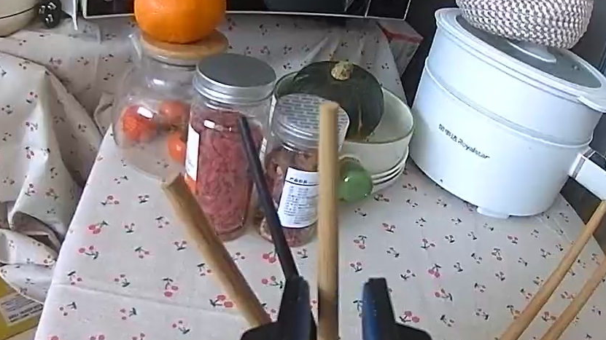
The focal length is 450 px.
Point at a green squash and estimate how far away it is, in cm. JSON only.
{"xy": [340, 81], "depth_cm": 43.0}
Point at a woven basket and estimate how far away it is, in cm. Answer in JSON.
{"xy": [518, 2], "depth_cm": 40.8}
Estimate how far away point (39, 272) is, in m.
0.464
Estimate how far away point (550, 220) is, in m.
0.515
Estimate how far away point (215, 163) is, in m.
0.318
